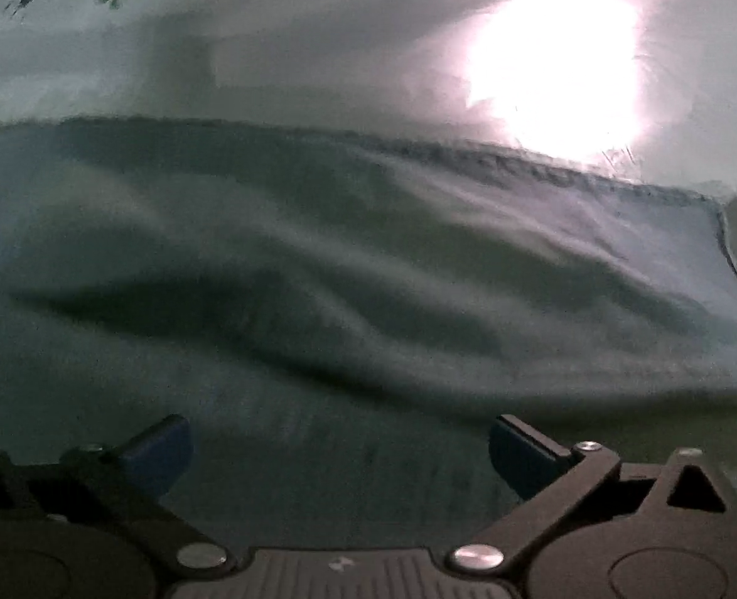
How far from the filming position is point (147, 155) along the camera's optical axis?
0.357 meters

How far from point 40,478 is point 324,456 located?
5.63 inches

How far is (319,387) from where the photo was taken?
0.744 ft

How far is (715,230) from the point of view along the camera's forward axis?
1.423 ft

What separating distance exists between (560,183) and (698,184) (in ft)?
0.745

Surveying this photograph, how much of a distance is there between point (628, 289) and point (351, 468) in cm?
24.4

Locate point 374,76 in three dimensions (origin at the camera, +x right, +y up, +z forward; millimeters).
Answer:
(8, 221, 432)

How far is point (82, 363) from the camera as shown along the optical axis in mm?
194

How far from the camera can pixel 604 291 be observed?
307mm

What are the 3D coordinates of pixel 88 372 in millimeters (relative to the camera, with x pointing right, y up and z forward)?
(-131, -34, 192)

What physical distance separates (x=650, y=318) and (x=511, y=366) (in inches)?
5.14

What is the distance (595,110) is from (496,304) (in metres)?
0.303

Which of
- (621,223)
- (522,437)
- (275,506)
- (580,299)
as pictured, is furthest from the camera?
(621,223)

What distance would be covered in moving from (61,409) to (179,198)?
204 mm

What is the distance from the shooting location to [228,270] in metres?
0.254

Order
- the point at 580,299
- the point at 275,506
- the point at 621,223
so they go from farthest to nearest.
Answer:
the point at 621,223, the point at 580,299, the point at 275,506

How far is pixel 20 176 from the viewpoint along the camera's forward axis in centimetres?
31.0

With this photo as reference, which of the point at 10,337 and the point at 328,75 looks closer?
the point at 10,337

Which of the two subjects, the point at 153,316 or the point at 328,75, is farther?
the point at 328,75

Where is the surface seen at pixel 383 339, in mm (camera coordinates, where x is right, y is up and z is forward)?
(8, -21, 253)

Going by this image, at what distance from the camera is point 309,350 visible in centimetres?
23.8

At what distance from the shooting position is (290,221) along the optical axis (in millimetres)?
341
